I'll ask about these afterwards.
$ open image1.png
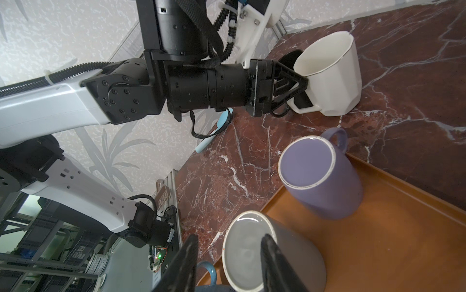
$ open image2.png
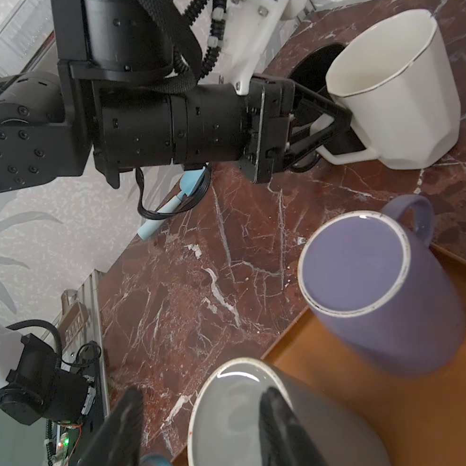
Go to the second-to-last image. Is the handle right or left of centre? right
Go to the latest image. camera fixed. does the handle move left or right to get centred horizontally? left
